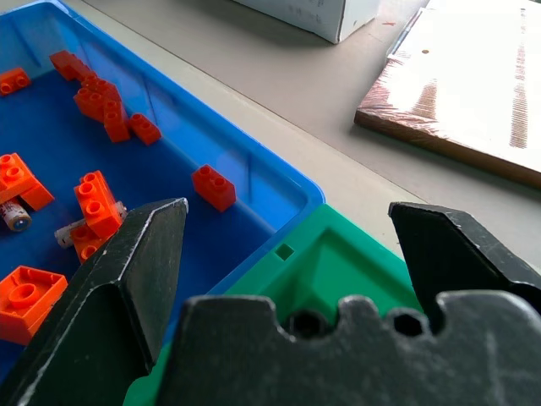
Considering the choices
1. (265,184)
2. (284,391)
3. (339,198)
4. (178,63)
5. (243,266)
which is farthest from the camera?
(178,63)

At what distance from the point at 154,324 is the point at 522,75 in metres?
0.355

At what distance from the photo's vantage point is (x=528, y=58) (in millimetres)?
302

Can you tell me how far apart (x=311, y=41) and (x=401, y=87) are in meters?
0.132

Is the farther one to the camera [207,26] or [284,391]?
[207,26]

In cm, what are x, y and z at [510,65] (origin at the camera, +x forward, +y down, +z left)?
(29.5, -12.2, -21.8)

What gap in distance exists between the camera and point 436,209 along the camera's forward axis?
81mm

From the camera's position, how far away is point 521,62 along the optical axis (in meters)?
0.299

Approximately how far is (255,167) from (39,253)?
15.7 cm

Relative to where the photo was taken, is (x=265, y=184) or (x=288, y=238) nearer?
(x=288, y=238)

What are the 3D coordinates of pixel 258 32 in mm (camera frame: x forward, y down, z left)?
(382, -195, 10)

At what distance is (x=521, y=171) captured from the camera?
24.0 cm

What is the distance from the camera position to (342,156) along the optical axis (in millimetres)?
267

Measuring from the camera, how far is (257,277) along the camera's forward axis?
13.8cm

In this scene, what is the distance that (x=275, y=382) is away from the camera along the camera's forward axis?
4.2cm

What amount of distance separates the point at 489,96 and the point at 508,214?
10.7 cm

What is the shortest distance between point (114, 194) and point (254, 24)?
0.269 metres

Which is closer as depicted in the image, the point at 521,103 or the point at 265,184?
the point at 265,184

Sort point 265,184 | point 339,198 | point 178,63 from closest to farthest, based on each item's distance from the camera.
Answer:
point 265,184 → point 339,198 → point 178,63

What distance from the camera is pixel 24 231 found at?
23.1cm

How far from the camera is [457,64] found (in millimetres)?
299

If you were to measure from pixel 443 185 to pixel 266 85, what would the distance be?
0.607 feet

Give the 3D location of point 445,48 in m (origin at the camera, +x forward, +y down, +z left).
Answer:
(0.314, -0.146, -0.170)
